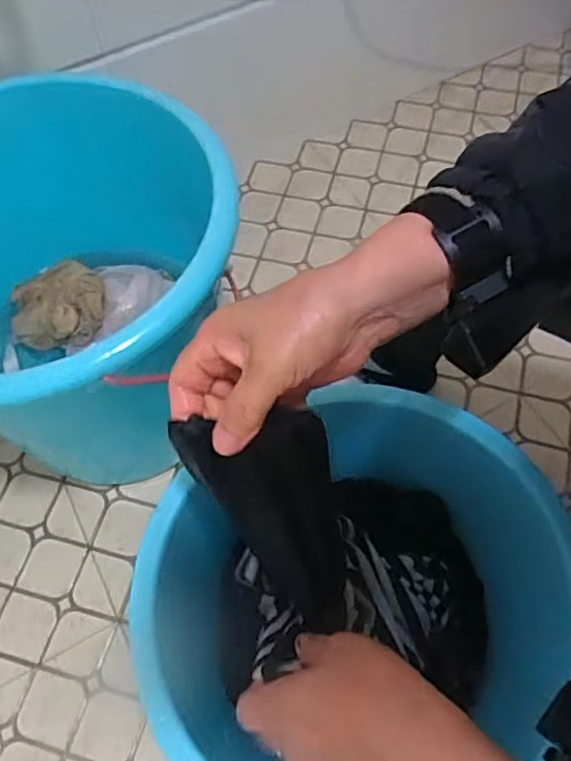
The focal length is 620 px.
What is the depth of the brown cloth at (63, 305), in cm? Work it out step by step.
Endpoints: (11, 302), (105, 302)
Physical span ≈ 12.5 cm
Apparent span = 105 - 11 = 94 px
Distance = focal length · physical span / apparent span = 620 · 12.5 / 94 = 82.4 cm
